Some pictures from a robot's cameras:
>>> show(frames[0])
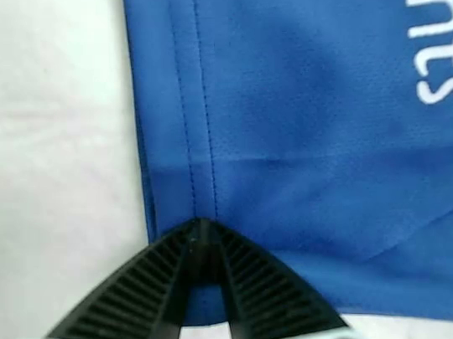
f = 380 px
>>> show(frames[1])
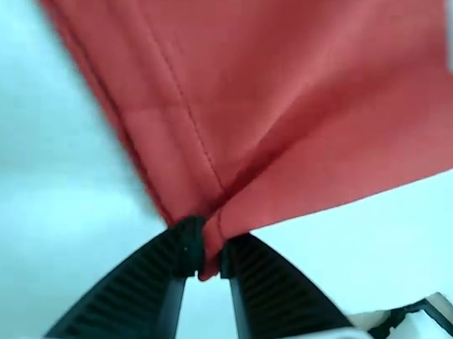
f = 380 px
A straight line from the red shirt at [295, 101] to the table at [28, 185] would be 98 millimeters long.
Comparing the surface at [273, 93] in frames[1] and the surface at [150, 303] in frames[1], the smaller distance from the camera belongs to the surface at [150, 303] in frames[1].
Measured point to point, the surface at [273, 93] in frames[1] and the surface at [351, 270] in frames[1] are 110 millimeters apart.
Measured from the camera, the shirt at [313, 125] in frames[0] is 118 millimeters away.
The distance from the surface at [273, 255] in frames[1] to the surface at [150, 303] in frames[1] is 37 millimeters.
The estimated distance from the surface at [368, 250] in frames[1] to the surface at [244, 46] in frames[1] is 117 millimeters.
